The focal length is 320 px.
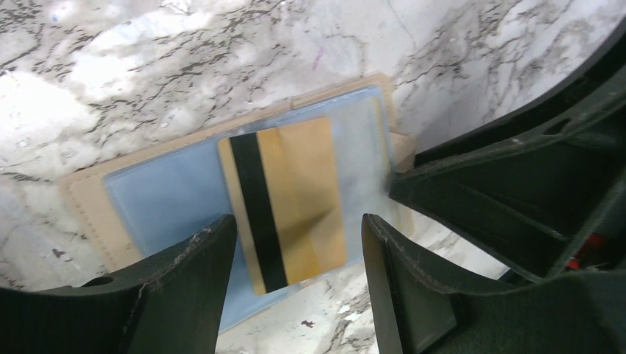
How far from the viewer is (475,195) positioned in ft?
0.485

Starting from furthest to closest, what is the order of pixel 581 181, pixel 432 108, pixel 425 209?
pixel 432 108 → pixel 425 209 → pixel 581 181

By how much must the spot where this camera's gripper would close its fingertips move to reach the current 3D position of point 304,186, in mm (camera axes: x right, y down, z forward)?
(1, -16, 16)

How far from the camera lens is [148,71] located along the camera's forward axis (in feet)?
0.426

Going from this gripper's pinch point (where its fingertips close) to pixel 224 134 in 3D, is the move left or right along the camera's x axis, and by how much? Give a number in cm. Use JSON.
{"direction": "left", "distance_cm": 3.5}

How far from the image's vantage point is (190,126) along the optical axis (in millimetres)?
142

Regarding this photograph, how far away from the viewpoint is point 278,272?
0.565 feet

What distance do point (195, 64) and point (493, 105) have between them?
19.3 cm

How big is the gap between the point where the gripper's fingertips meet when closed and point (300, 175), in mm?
25

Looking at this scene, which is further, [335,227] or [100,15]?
[335,227]

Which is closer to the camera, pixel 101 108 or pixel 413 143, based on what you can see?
pixel 101 108

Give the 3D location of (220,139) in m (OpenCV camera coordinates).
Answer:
(-0.044, -0.019, 0.148)

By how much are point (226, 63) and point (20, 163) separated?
88 mm

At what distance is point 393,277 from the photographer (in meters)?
0.094

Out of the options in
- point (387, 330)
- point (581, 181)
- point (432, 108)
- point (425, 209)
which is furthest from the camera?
point (432, 108)

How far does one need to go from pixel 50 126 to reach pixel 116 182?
0.100 feet

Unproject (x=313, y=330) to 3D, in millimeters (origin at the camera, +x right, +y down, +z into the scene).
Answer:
(-2, 95, 203)

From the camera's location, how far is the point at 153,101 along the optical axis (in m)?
0.133

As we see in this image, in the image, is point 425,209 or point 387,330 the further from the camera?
point 425,209

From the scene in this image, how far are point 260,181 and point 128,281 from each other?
0.288ft

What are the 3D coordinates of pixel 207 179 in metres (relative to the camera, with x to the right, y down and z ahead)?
(-0.051, -0.001, 0.150)

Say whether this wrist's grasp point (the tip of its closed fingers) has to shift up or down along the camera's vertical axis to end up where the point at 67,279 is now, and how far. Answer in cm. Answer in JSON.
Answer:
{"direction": "down", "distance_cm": 2.4}

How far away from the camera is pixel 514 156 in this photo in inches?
5.22

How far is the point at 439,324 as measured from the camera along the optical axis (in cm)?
6.1

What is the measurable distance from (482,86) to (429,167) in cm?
9.4

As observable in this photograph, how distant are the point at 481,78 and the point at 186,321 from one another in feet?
0.707

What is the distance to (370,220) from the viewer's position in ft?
0.437
